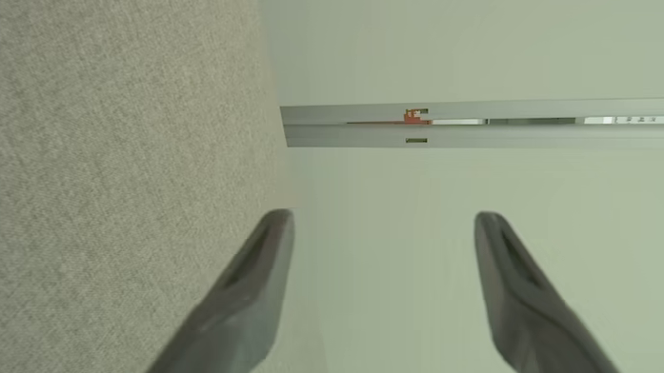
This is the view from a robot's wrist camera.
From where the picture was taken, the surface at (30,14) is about 0.164 m away.
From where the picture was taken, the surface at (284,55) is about 0.728 m away.
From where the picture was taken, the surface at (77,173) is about 0.183 m away.
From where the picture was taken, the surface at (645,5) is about 0.597 m away.
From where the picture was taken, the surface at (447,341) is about 0.981 m away.
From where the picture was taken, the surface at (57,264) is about 0.175 m away.
